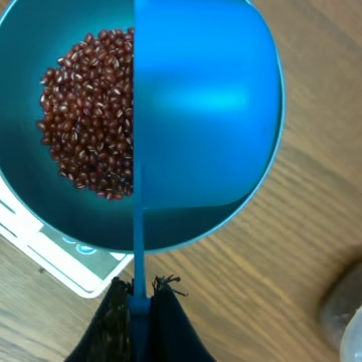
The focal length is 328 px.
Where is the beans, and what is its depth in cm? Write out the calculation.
Pixel: (87, 111)
Opposite edges: (84, 187), (85, 36)
Size in the image = √((85 − 84)² + (187 − 36)²) = 151 px
Actual size ≈ 10.4 cm
Distance from the camera = focal length × actual size / size in the image = 328 × 10.4 / 151 = 22.6 cm
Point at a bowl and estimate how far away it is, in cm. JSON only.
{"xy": [8, 111], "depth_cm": 19.4}
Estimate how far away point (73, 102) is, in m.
0.219
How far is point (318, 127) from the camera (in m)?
0.290
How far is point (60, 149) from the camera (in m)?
0.224
